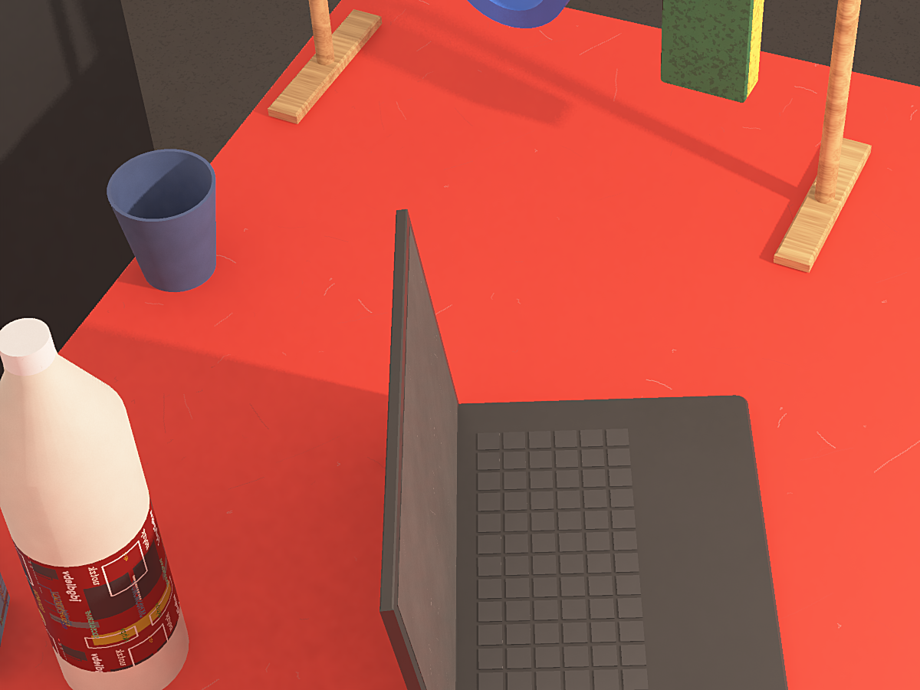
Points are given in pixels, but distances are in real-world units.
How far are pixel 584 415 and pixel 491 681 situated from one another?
0.242m

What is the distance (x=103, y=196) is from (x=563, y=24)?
0.637 m

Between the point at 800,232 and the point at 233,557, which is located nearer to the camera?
the point at 233,557

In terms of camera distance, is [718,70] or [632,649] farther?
[718,70]

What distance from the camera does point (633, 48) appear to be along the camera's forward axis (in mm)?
1678

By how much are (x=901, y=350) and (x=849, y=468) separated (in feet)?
0.422

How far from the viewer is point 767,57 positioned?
1.659m

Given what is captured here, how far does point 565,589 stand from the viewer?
1.249m

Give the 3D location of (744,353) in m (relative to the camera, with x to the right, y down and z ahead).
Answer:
(0.220, 0.006, 1.409)

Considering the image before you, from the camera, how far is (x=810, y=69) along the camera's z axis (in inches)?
64.71

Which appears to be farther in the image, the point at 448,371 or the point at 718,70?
the point at 718,70

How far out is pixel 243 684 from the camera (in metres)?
1.224

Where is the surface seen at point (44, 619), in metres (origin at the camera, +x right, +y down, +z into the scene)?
(-0.267, 0.177, 1.173)

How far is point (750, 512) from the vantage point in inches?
50.68

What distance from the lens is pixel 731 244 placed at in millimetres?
1493

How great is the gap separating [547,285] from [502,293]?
0.037 metres

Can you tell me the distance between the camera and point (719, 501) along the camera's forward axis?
1.296 meters
